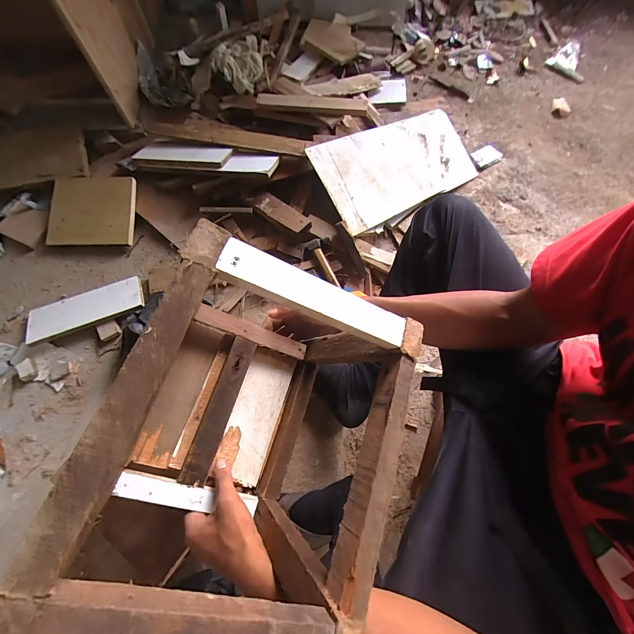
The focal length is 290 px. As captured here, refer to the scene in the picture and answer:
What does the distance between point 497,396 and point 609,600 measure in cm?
19.7

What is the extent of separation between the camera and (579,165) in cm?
102.9

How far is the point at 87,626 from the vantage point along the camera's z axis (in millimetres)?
141

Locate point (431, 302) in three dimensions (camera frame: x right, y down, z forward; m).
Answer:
(0.171, -0.021, 0.427)

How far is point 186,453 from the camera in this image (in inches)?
14.76

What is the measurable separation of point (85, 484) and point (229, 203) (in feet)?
2.65

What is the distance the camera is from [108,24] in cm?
81.8

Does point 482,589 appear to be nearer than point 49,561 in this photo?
No

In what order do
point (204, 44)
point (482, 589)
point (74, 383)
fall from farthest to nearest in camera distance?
point (204, 44) → point (74, 383) → point (482, 589)

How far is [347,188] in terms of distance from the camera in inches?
31.72

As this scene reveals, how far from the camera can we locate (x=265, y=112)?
0.91m

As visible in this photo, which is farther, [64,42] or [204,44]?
[204,44]

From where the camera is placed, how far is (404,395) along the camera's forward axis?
249 millimetres

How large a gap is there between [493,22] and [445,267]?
1.73m

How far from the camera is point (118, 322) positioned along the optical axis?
703 millimetres

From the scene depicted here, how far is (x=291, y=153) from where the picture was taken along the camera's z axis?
816 millimetres

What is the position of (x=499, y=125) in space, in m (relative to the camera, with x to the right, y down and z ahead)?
(0.694, -0.730, 1.088)

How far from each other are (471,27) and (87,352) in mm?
2031

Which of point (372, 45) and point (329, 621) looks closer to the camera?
point (329, 621)

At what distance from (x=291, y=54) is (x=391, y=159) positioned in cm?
61.1

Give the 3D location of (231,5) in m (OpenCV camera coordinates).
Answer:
(-0.325, -1.188, 1.091)

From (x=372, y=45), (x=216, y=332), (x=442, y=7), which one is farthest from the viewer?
(x=442, y=7)

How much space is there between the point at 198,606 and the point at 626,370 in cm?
37.0
